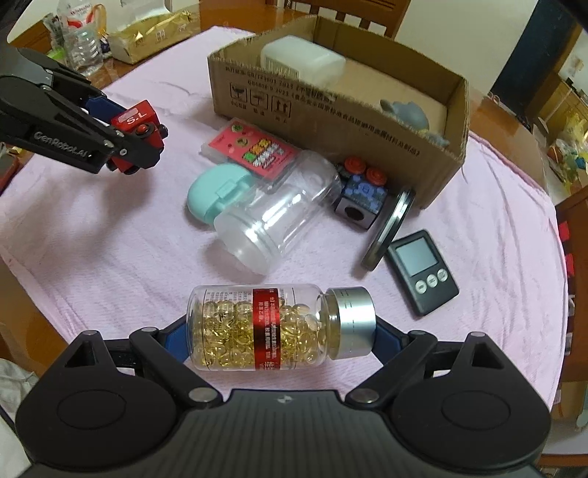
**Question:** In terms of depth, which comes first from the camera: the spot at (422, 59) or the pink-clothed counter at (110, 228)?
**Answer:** the pink-clothed counter at (110, 228)

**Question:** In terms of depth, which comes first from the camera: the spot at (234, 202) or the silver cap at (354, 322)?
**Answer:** the silver cap at (354, 322)

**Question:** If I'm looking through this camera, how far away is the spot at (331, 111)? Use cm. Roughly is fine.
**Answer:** 20 centimeters

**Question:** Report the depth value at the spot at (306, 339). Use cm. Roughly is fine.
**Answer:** 12 centimeters

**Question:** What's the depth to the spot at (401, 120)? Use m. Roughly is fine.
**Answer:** 0.22 meters

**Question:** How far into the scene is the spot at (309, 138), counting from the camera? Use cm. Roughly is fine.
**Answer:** 24 centimeters

